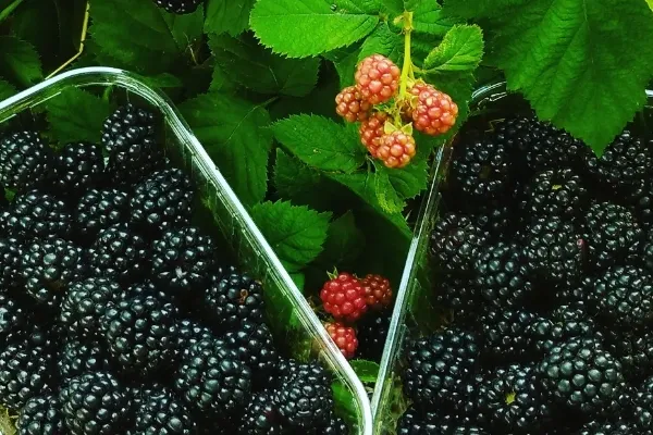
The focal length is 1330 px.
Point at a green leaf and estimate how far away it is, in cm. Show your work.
Position in the image: (233, 140)
Edge pixels: (206, 94), (265, 195)
Apparent size = sqrt((265 - 206)^2 + (195 - 94)^2) = 117 px
Physical size ≈ 4.7 cm
Distance = focal length * physical size / apparent size = 1330 * 4.7 / 117 = 53.4 cm
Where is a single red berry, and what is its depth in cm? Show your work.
Position in the image: (433, 110)
Edge pixels: (418, 84), (444, 133)
Apparent size = sqrt((444 - 418)^2 + (133 - 84)^2) = 55 px
Physical size ≈ 1.7 cm
Distance = focal length * physical size / apparent size = 1330 * 1.7 / 55 = 41.1 cm
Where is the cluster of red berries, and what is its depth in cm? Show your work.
Position in the image: (408, 107)
Edge pixels: (346, 87), (441, 134)
Apparent size = sqrt((441 - 346)^2 + (134 - 87)^2) = 106 px
Physical size ≈ 3.3 cm
Distance = focal length * physical size / apparent size = 1330 * 3.3 / 106 = 41.4 cm
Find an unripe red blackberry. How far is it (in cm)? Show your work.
Position in the image: (378, 78)
Edge pixels: (376, 103), (379, 54)
Apparent size = sqrt((379 - 376)^2 + (103 - 54)^2) = 49 px
Physical size ≈ 1.5 cm
Distance = focal length * physical size / apparent size = 1330 * 1.5 / 49 = 40.7 cm
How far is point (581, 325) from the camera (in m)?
0.463
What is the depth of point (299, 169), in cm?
52.8
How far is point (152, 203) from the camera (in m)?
0.479
